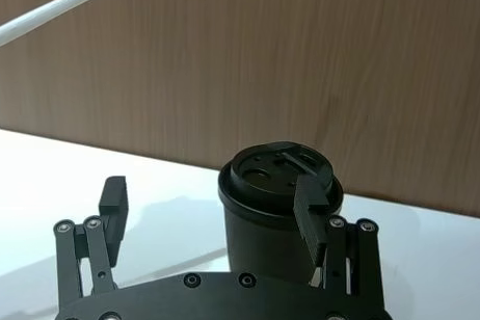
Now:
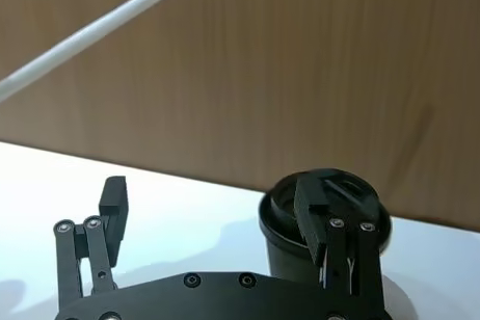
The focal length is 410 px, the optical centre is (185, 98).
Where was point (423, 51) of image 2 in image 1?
[374, 33]
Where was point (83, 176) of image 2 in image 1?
[33, 153]
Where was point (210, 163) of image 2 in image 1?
[165, 141]
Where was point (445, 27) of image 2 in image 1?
[395, 11]
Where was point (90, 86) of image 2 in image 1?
[43, 60]
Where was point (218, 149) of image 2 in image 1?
[174, 127]
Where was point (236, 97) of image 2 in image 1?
[194, 74]
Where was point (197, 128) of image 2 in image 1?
[154, 105]
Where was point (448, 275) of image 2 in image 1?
[388, 245]
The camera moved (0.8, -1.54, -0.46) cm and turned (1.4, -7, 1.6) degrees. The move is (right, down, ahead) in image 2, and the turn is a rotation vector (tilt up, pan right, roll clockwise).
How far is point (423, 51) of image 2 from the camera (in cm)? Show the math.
Same point in image 1: (374, 33)
Lens distortion: small
Corrected for the turn = (374, 33) rotated by (-1.4, 7, -1.6) degrees = (436, 33)
Disparity in y = 33 - 51 = -18 px
Pixels from centre = 33 - 98 = -65 px
Depth = (focal length * move down - pixels from centre * move ahead) / disparity = (410 * (-1.54) - (-65) * (-0.46)) / (-18) = (-631.4 - 29.9) / (-18) = -661.3 / (-18) = 36.7 cm
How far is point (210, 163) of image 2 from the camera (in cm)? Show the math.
Same point in image 1: (165, 141)
Lens distortion: small
Corrected for the turn = (165, 141) rotated by (-1.4, 7, -1.6) degrees = (217, 151)
Disparity in y = 151 - 163 = -12 px
Pixels from centre = 151 - 98 = 53 px
Depth = (focal length * move down - pixels from centre * move ahead) / disparity = (410 * (-1.54) - 53 * (-0.46)) / (-12) = (-631.4 - (-24.38)) / (-12) = -607.02 / (-12) = 50.6 cm
